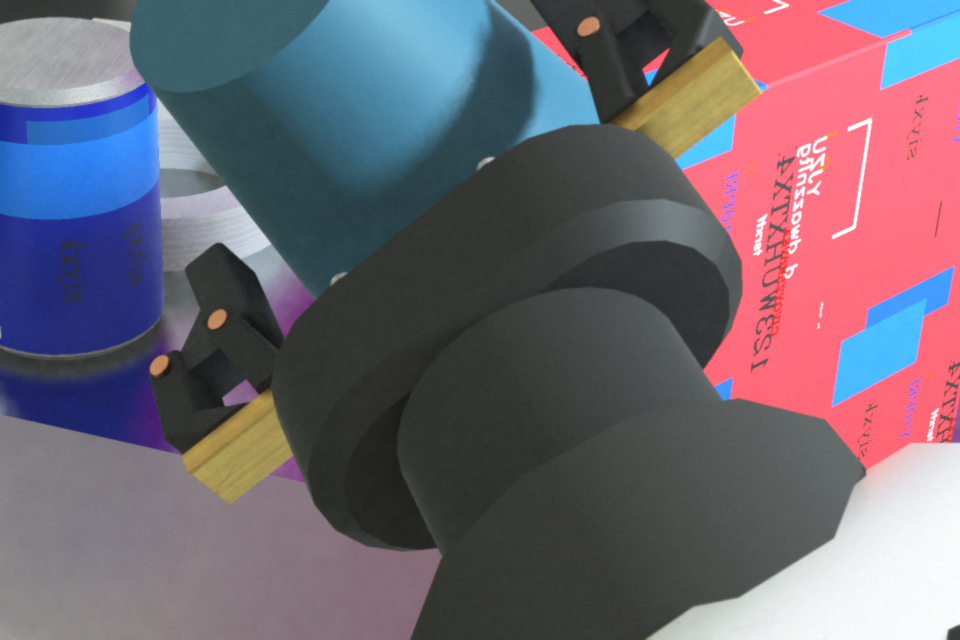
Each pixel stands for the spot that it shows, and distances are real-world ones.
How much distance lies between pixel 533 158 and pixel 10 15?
3.159 metres

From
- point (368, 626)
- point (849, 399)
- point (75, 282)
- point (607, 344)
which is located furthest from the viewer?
point (75, 282)

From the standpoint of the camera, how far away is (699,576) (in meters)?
0.285

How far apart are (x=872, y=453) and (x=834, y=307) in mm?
67

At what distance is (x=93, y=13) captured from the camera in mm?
3419

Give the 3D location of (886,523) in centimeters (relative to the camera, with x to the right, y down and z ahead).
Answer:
(5.6, 2.8, 29.1)

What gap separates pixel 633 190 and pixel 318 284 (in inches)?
3.97

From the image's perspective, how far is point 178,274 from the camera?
0.847m

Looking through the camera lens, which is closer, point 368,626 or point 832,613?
point 832,613

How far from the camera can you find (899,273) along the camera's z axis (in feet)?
1.911

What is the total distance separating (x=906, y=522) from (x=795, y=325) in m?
0.268

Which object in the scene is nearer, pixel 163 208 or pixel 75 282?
pixel 75 282

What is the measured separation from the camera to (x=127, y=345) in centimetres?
79.7

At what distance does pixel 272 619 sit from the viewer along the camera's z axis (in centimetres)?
65.7

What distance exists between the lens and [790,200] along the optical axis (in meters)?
0.530

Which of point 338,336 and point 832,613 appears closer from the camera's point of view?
point 832,613

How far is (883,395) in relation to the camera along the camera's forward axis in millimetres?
604

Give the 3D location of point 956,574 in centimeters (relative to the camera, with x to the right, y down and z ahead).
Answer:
(6.2, 3.3, 27.5)

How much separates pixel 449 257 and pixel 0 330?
45.2 centimetres

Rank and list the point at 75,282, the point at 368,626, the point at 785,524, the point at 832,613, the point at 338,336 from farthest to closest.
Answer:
the point at 75,282, the point at 368,626, the point at 338,336, the point at 785,524, the point at 832,613

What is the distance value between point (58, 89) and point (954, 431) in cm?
34.5

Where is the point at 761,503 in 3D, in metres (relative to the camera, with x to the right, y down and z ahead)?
(0.040, 0.026, 0.296)

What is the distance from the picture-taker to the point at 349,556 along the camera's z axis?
2.255 feet
